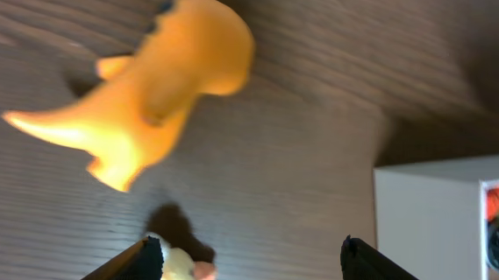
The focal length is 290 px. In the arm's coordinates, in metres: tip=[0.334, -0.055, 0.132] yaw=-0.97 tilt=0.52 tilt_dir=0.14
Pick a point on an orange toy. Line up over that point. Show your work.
Orange toy: pixel (190, 60)
Spot straight below the gripper: (204, 194)
Gap right in the image ≈ -0.014 m
Gap up in the image ≈ 0.089 m
Image right, in the arm's axes = (cos(yaw), sin(yaw)) = (cos(-0.97), sin(-0.97)) = (0.565, -0.825)
Image up, in the arm's axes = (-sin(yaw), cos(yaw)) = (0.825, 0.565)
Move = gap right × image right + gap up × image up = -0.014 × (0.565, -0.825) + 0.089 × (0.825, 0.565) = (0.066, 0.062) m
New position = tip + move = (0.334, -0.055) + (0.066, 0.062) = (0.400, 0.007) m
Distance to move = √(0.066² + 0.062²) = 0.091 m
Already lined up (within 0.02 m)? 0.091 ≥ 0.02, so no
